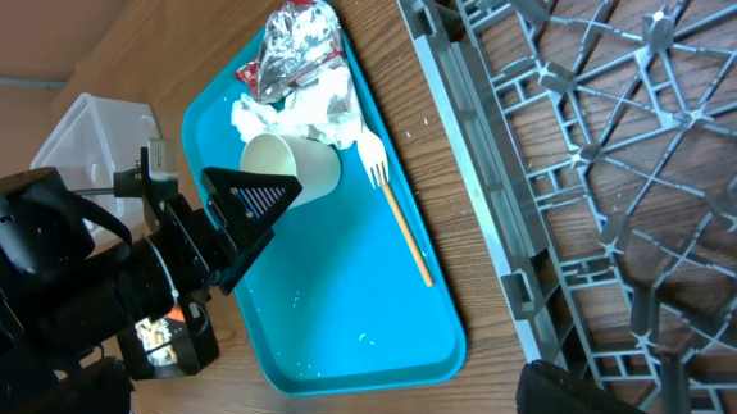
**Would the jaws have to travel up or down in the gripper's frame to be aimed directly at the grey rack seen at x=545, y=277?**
down

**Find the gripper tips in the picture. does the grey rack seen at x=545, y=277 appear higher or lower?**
higher

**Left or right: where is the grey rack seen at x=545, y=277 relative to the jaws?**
right

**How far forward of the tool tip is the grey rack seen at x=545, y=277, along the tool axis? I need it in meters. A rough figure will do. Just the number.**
0.19

